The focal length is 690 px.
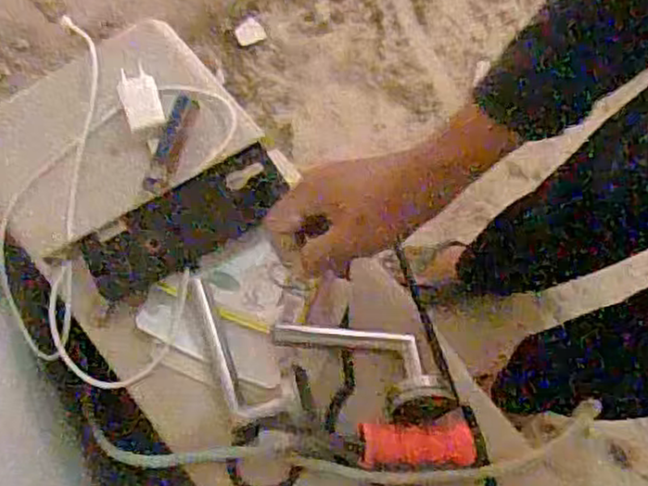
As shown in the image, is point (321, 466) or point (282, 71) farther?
point (282, 71)

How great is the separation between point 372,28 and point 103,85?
29.71 inches

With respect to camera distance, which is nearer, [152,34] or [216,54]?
[152,34]

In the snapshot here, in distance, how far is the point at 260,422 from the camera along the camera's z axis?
1.753 feet

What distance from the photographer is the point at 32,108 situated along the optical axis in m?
0.635

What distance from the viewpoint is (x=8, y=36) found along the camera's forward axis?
1249 mm

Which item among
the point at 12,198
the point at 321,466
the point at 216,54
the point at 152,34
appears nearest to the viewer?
the point at 321,466

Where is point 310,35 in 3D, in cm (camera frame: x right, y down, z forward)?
(-2.6, -38.2, 126.4)

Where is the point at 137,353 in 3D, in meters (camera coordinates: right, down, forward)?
(-0.154, 0.092, 0.559)

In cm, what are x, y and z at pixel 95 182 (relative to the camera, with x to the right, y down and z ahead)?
(-21.1, -5.6, 62.3)

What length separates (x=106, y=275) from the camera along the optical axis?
56.7 centimetres

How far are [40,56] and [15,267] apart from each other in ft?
2.516

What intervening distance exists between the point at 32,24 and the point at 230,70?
40.2cm

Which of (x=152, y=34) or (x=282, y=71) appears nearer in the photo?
(x=152, y=34)

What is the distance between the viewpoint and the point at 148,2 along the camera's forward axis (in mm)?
1233

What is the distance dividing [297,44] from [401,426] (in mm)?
881

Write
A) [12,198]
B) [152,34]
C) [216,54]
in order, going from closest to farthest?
[12,198] → [152,34] → [216,54]

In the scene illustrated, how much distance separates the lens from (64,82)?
2.149 ft

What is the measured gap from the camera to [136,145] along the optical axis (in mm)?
634

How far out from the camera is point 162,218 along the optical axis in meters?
0.555

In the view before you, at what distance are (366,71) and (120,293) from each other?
80.5cm

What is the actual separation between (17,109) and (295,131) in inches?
24.00

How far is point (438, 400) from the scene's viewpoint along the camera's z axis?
53.5 cm
